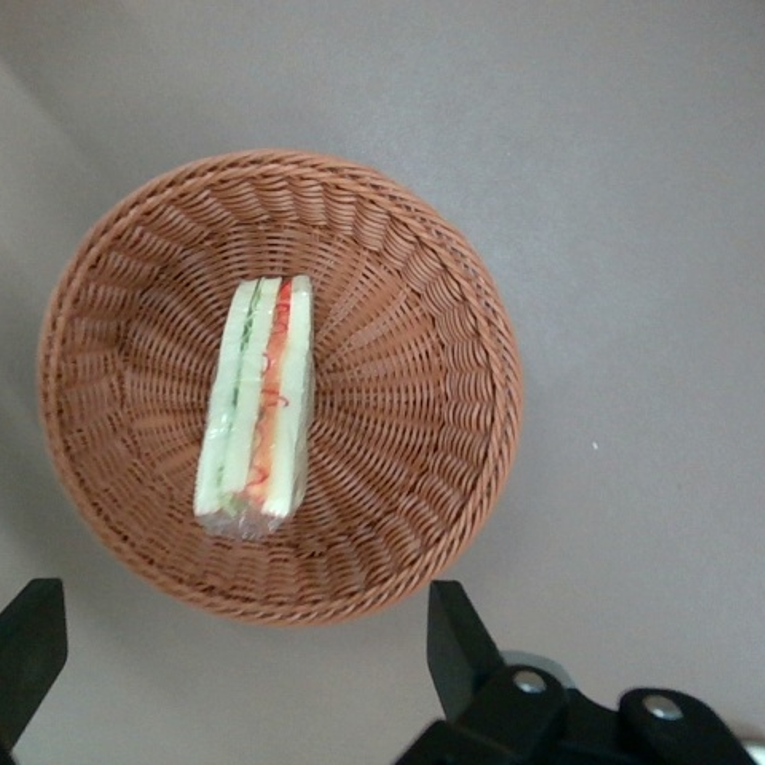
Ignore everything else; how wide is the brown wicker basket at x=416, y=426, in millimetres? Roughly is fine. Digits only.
287
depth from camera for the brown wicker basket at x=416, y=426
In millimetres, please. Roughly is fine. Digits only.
404
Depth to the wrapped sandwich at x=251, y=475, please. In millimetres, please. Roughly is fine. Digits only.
309
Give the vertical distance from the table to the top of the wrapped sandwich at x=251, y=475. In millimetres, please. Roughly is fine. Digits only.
131
